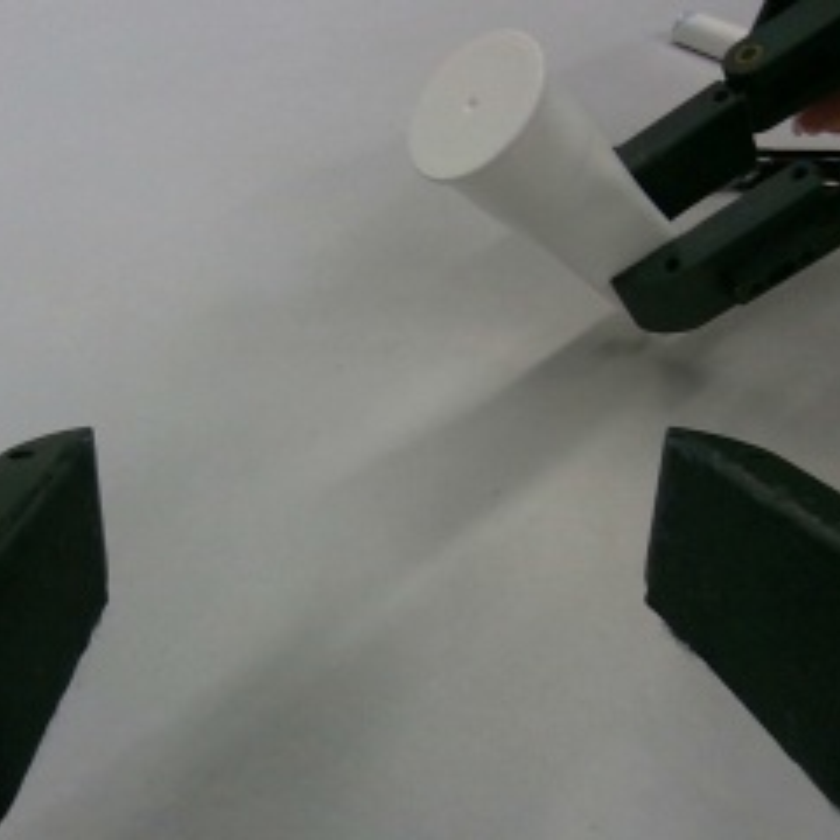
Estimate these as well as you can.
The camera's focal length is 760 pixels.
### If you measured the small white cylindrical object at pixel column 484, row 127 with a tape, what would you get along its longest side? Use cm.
Around 5.7 cm long.

